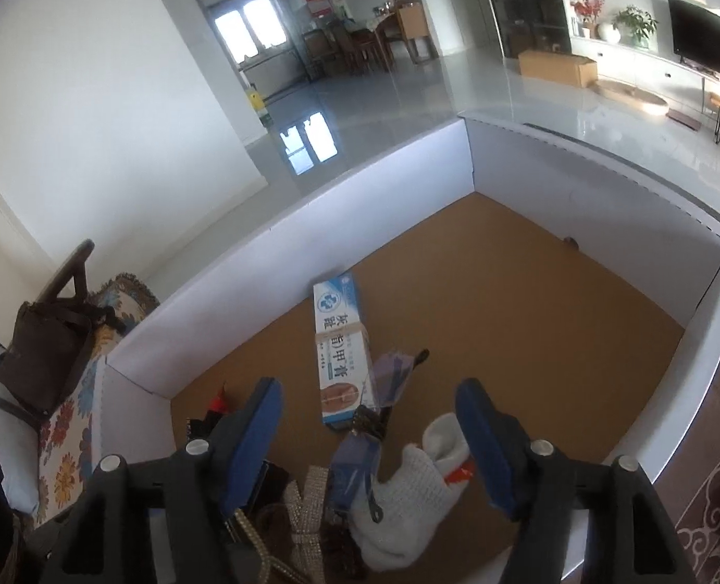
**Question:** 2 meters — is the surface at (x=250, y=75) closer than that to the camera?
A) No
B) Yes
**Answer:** A)

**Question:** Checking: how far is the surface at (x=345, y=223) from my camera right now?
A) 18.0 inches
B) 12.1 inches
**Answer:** B)

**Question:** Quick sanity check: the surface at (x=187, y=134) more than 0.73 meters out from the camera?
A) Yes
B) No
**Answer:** A)

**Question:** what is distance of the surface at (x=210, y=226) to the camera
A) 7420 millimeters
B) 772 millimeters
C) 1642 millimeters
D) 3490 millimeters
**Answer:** C)

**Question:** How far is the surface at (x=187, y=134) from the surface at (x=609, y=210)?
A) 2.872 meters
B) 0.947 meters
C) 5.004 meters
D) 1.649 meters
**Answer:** D)

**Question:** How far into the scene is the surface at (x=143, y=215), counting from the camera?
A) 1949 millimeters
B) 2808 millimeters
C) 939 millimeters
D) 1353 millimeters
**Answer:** D)

